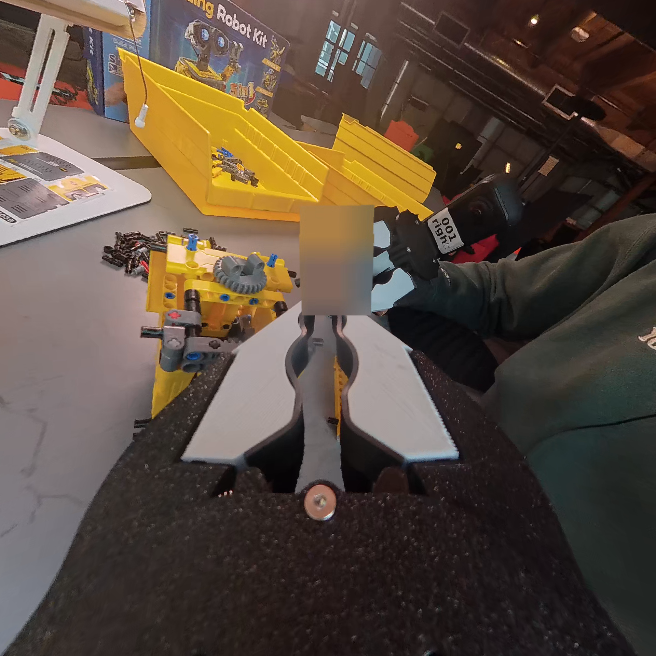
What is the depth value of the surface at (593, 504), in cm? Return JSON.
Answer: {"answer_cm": 18.8}
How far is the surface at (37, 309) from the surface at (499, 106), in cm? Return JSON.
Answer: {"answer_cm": 629.7}
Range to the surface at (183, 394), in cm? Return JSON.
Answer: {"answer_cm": 8.0}
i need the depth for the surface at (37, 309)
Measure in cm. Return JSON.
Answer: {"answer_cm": 19.5}
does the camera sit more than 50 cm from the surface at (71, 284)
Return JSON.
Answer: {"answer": false}
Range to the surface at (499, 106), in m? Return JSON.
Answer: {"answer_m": 4.450}
